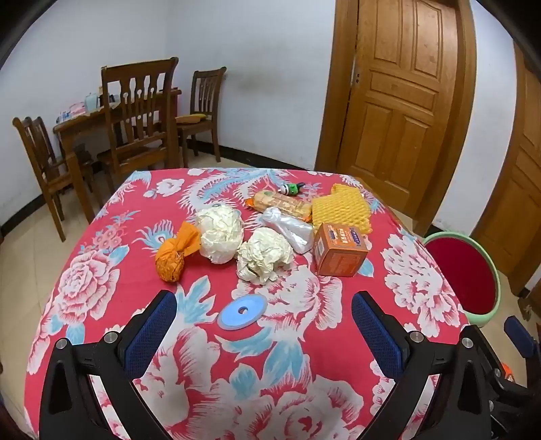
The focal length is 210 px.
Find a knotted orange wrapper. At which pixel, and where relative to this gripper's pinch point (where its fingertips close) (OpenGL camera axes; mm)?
(174, 256), offset (-97, 9, -78)

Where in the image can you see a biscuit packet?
(280, 201)

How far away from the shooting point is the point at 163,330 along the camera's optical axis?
8.6 cm

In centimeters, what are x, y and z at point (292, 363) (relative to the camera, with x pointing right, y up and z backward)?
(2.3, -11.4, -15.4)

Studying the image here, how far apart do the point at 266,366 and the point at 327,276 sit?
12.5 centimetres

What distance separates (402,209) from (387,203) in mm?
142

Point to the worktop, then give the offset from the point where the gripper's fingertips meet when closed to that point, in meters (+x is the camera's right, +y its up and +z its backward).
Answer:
[101, 270], offset (-0.210, -0.014, -0.074)

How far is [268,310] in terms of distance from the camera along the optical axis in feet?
0.65

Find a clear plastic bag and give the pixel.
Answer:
[290, 228]

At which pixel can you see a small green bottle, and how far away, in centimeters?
(290, 189), 36.1 centimeters

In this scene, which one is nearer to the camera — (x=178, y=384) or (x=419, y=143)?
(x=178, y=384)

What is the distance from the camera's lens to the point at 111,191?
1178 millimetres

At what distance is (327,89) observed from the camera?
1128 millimetres

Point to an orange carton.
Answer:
[337, 251]

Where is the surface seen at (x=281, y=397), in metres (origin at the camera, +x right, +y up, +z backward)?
(0.012, -0.133, -0.130)

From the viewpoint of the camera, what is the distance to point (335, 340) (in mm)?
172

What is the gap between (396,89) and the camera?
1021mm

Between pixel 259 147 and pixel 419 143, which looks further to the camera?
pixel 259 147

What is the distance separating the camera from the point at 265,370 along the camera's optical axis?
148 millimetres

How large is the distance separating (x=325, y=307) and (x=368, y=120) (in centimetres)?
161.3

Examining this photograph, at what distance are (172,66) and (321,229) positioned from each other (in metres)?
1.11

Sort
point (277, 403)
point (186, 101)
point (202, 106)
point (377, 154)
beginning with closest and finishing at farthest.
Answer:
point (277, 403) < point (377, 154) < point (202, 106) < point (186, 101)

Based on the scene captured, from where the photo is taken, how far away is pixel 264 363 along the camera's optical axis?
0.504 ft
